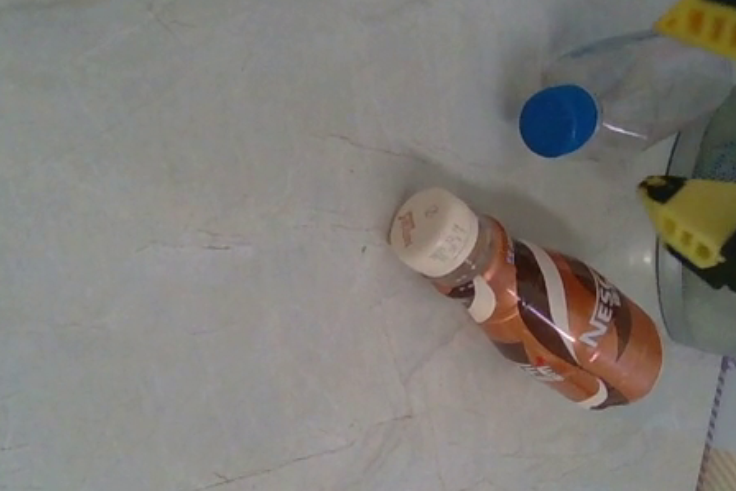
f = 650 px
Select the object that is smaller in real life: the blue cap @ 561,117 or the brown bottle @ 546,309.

The blue cap.

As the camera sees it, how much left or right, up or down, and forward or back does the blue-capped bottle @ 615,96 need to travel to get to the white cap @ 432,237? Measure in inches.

3.5 in to the left / 2.8 in down / 2.0 in back.

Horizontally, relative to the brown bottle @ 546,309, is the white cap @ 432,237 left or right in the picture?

Left.

